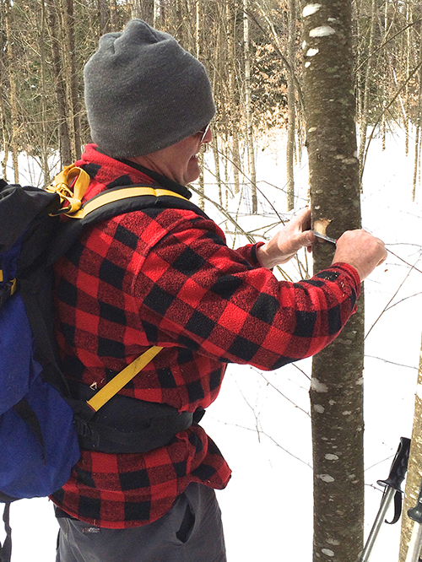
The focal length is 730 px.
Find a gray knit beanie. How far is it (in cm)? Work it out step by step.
Location: (144, 92)
Endpoints: (124, 29), (163, 148)
Apparent size = √((163 − 124)² + (148 − 29)²) = 125 px
True size ≈ 23.3 cm
Distance = focal length × true size ÷ apparent size = 730 × 23.3 ÷ 125 = 136.1 cm
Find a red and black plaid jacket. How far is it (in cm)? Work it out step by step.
Location: (190, 327)
Endpoints: (116, 526), (207, 219)
Apparent size = √((207 − 116)² + (526 − 219)²) = 320 px
True size ≈ 57.3 cm
Distance = focal length × true size ÷ apparent size = 730 × 57.3 ÷ 320 = 130.7 cm
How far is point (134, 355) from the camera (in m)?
1.38
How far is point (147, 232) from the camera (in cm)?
126.2
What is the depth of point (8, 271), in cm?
129.8
